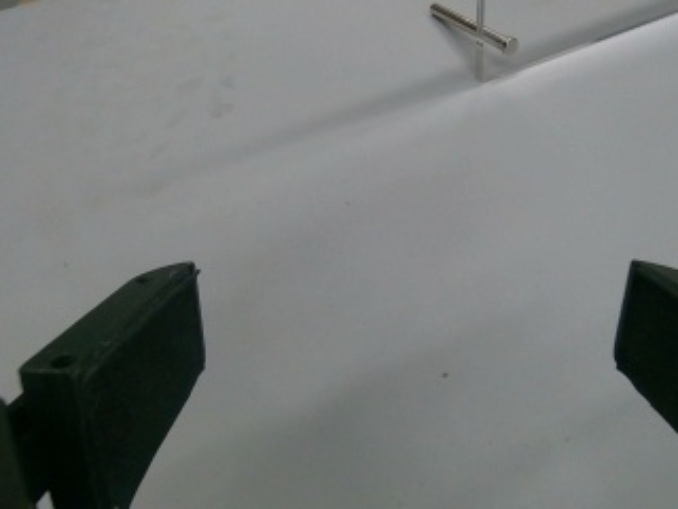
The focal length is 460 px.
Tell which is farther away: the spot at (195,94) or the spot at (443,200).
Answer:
the spot at (195,94)
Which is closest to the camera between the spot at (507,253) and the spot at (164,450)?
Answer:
the spot at (164,450)
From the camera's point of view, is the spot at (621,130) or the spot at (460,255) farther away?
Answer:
the spot at (621,130)
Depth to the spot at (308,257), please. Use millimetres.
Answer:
175 mm
